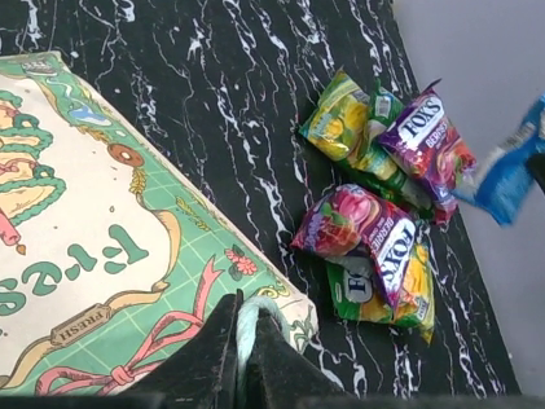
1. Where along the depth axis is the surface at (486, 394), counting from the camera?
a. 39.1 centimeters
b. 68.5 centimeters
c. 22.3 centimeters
b.
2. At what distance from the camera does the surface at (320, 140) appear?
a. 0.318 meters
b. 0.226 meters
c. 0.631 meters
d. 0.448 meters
c.
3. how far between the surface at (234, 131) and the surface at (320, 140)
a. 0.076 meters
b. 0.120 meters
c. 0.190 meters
b.
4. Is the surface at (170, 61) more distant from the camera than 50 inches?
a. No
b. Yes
a.
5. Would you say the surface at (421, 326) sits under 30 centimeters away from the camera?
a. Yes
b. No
b.
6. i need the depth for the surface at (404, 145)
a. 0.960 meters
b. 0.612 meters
b.
